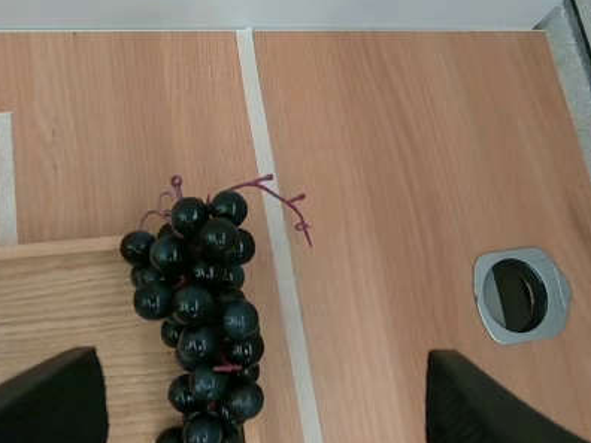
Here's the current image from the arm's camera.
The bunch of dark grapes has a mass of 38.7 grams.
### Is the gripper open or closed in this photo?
The gripper is open.

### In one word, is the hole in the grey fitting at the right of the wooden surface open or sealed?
Open

### Say which is more distant from the camera: the grapes @ (194, 336) or the spot at (302, 421).
The spot at (302, 421) is the farther one.

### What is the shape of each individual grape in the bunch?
Round, like a small ball

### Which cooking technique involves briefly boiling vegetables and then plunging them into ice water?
Blanching

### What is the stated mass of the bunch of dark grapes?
38.7 grams

### For this photo, is the spot at (588, 200) or the spot at (411, 385) closer to the camera?
The spot at (411, 385) is closer to the camera.

### Which has the larger depth value, the spot at (278, 222) or the spot at (564, 8)?
Looks like the spot at (564, 8).

